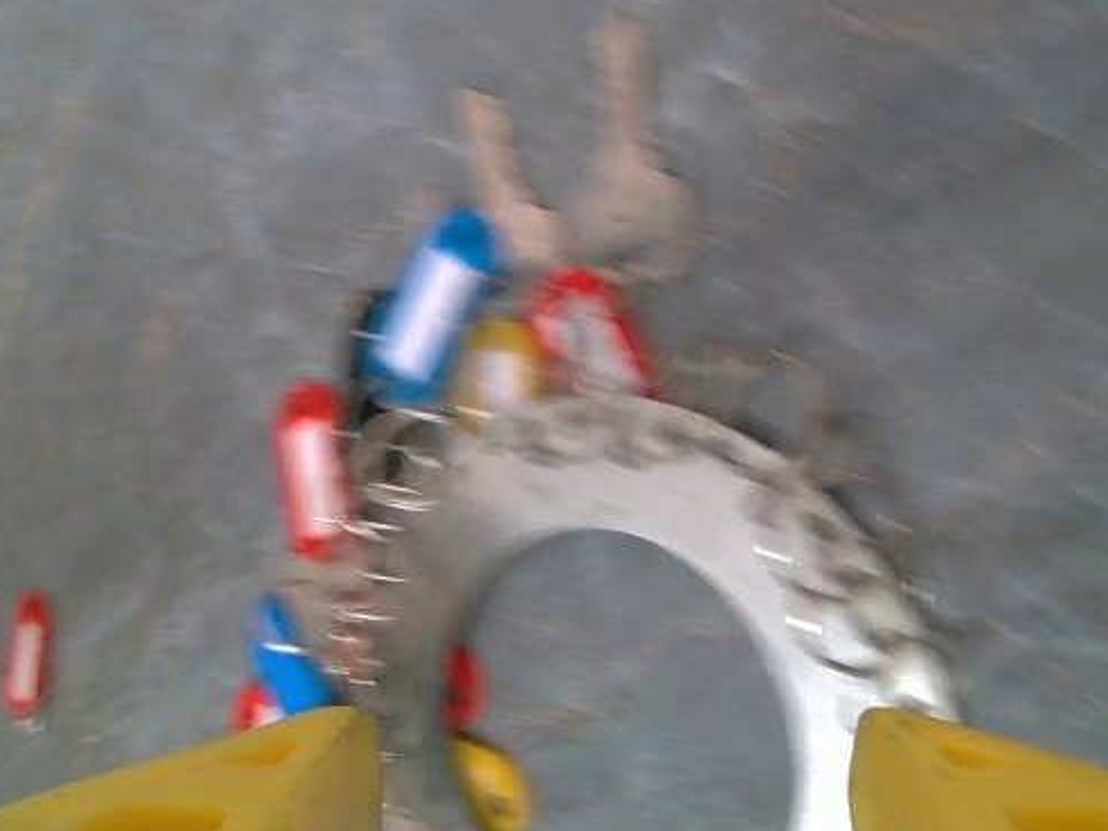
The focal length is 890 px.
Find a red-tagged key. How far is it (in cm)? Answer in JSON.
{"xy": [30, 632], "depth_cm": 34.1}
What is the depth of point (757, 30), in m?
0.163
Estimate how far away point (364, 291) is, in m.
0.226
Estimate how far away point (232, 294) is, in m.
0.261
